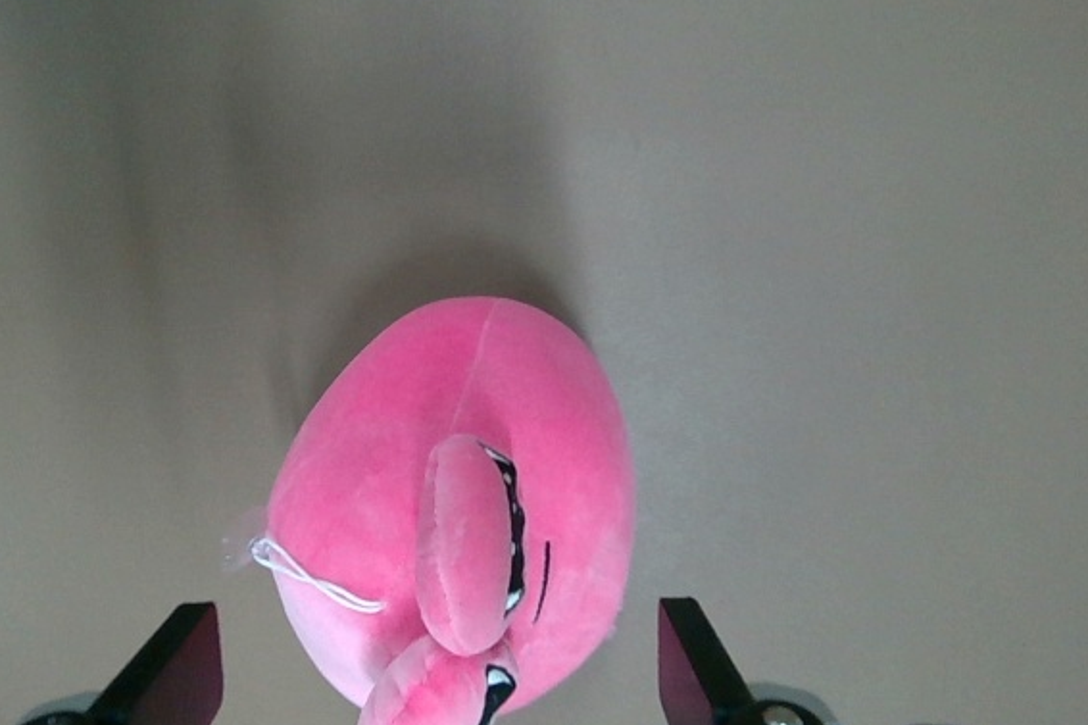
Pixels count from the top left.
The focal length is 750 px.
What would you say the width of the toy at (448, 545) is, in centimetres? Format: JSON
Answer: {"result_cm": 15.9}
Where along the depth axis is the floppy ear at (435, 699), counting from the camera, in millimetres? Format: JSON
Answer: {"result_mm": 224}
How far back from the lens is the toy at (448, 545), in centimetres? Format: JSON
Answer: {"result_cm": 21.0}
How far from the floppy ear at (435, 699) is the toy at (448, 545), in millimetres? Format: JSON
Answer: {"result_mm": 52}
